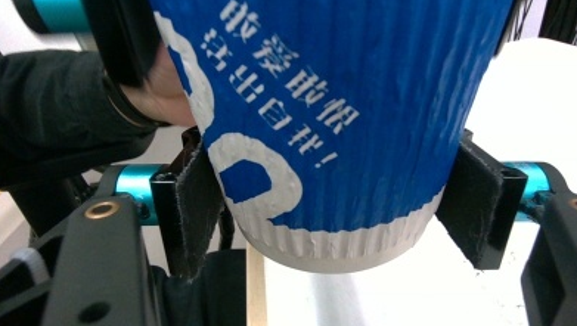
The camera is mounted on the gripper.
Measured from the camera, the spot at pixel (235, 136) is 3 in away.
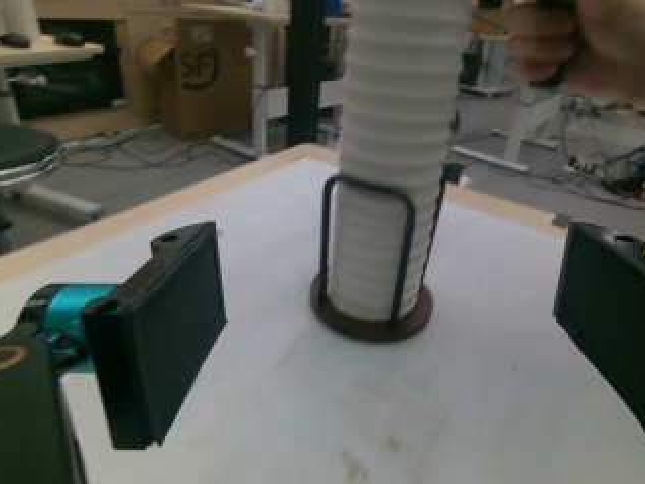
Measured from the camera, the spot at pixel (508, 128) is 134 in away.
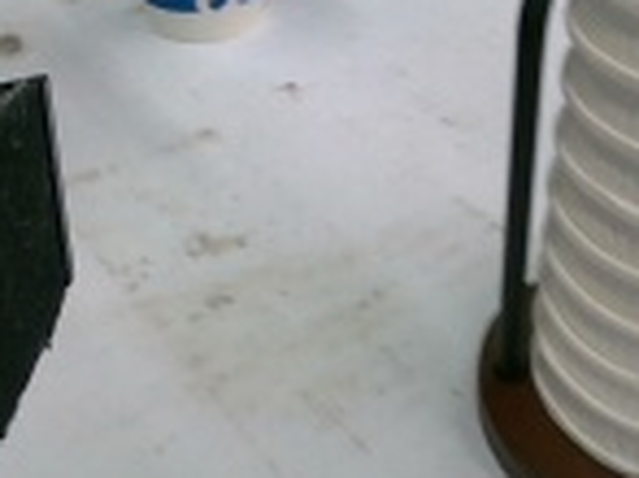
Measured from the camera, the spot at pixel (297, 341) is 11 in away.
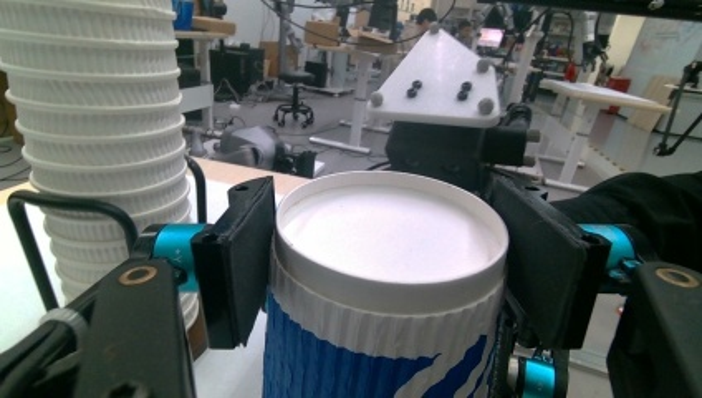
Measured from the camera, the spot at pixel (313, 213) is 4 in away.
